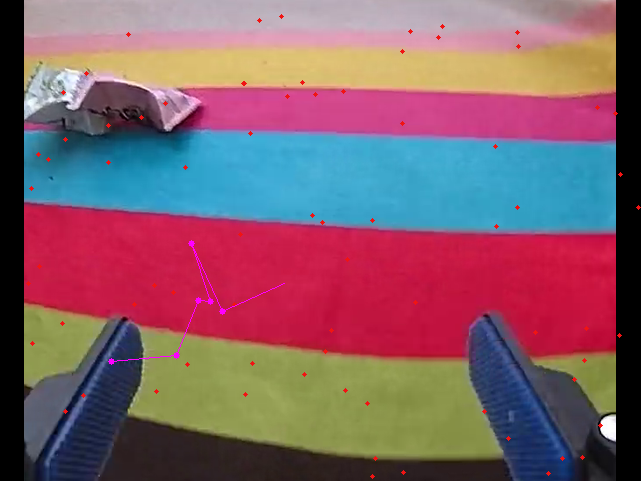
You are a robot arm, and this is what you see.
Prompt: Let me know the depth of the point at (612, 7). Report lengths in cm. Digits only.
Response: 31.0

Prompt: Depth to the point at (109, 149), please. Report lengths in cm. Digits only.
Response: 31.9

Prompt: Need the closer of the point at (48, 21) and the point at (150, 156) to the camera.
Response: point at (150, 156)

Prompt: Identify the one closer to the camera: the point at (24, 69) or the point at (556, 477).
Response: point at (556, 477)

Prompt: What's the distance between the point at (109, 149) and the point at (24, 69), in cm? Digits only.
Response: 15.5

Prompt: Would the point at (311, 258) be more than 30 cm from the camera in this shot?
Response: No.

